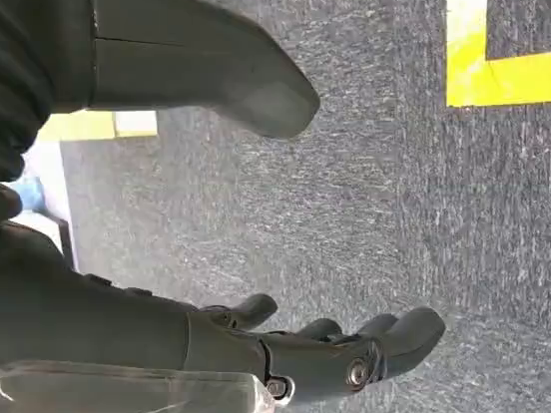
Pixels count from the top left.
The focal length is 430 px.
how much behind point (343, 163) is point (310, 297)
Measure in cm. 14.7
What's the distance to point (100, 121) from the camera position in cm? 140.1
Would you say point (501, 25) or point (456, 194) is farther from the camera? point (456, 194)
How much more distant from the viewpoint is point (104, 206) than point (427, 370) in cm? 126.8
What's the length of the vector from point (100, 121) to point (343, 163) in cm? 91.6
